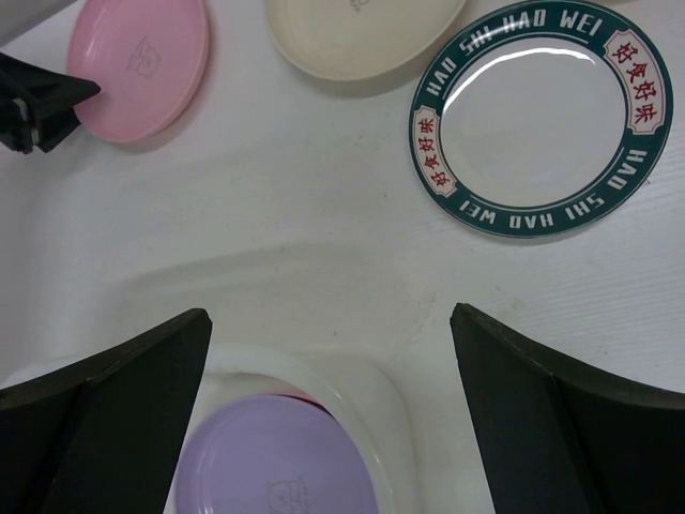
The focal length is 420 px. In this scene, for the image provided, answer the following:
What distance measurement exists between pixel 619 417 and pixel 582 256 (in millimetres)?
291

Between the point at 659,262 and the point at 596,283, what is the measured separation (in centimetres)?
4.2

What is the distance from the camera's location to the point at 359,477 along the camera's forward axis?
35.5 centimetres

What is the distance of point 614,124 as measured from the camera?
0.996 ft

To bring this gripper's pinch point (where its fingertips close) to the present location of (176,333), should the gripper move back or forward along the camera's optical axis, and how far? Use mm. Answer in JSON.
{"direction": "back", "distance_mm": 30}

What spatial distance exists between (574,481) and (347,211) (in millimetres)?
323

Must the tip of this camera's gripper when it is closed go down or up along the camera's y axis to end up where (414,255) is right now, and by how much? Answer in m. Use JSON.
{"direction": "up", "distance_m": 0.023}

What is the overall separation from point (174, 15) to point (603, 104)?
431mm

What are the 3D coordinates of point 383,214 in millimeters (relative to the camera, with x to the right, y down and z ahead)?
(34, -39, 369)

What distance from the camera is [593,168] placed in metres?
0.307

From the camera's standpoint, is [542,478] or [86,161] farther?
[86,161]

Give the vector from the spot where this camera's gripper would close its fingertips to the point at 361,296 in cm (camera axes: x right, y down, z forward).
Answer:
(2.0, 1.2, 22.5)

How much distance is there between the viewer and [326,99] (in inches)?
15.46

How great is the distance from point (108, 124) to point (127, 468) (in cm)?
48.5

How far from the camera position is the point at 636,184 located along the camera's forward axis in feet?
0.944

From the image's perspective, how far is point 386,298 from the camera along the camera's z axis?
366mm

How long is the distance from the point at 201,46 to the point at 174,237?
0.197 meters

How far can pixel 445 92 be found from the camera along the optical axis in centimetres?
34.6

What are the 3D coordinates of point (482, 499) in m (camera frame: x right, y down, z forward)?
(0.109, 0.190, 0.332)

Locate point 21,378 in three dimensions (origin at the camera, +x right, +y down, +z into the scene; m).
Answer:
(-0.239, 0.088, 0.310)

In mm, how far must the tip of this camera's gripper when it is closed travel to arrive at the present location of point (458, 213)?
215

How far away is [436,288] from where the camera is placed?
0.351 m

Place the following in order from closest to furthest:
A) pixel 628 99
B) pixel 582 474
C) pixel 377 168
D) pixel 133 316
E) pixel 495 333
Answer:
pixel 582 474 < pixel 495 333 < pixel 628 99 < pixel 377 168 < pixel 133 316

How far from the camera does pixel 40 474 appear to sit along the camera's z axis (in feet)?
0.221

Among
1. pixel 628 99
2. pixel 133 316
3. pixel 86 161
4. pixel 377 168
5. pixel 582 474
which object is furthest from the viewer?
pixel 86 161

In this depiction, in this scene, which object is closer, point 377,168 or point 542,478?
point 542,478

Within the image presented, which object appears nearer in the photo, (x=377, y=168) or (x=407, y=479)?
(x=407, y=479)
